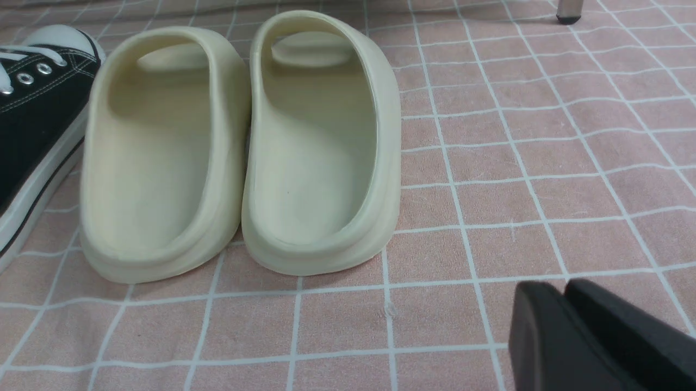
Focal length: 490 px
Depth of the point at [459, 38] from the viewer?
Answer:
51.2cm
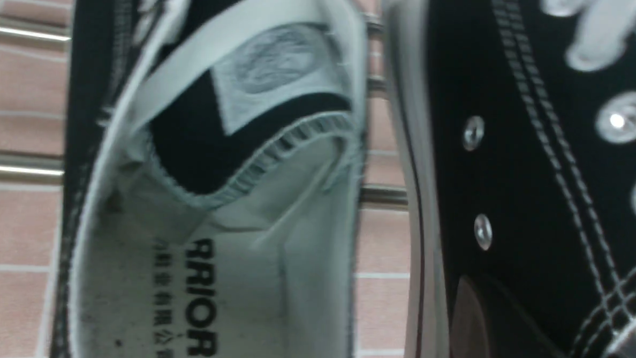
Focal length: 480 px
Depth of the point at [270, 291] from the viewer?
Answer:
13.5cm
